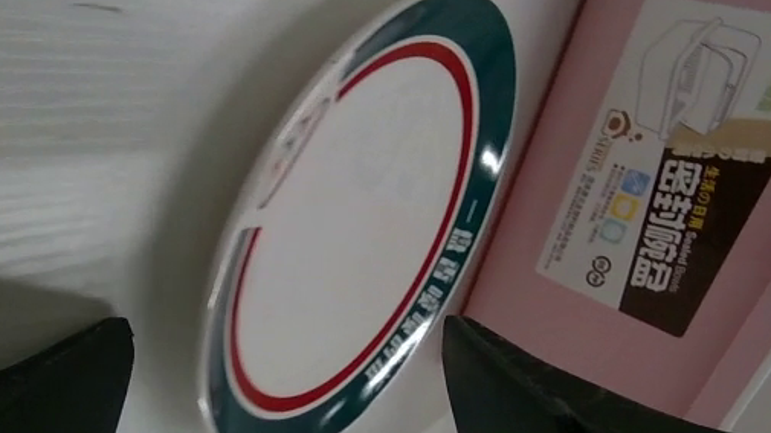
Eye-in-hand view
tcp to the label sticker at (687, 141) along the approach axis, how far
Answer: about 13.8 cm
tcp to the plate at (354, 224) along the approach axis, how far
Answer: about 6.3 cm
How far do the fingertips need to slide left or right to match up with the label sticker at (687, 141)?
Answer: right: 18.7 cm
So if I just push forward from here, do I pass within 2 cm of the plate at (354, 224)? True or false?
Answer: false
